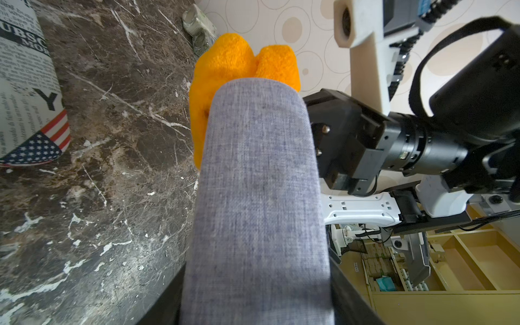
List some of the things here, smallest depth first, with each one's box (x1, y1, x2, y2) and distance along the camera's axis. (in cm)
orange plush toy: [189, 34, 301, 170]; 13.0 cm
clear glass jar: [192, 29, 216, 57]; 41.2 cm

